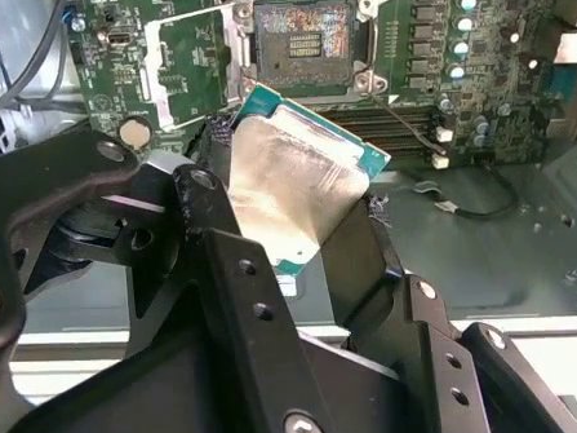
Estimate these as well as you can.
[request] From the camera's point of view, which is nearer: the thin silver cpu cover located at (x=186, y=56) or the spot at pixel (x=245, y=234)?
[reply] The spot at pixel (x=245, y=234)
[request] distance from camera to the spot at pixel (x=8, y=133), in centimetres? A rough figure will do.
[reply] 34 centimetres
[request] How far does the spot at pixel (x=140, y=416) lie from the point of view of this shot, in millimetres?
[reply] 60 millimetres
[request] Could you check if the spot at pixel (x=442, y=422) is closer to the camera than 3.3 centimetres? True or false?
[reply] False
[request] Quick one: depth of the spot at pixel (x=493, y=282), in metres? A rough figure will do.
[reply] 0.28 metres
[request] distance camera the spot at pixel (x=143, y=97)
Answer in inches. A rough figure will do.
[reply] 13 inches
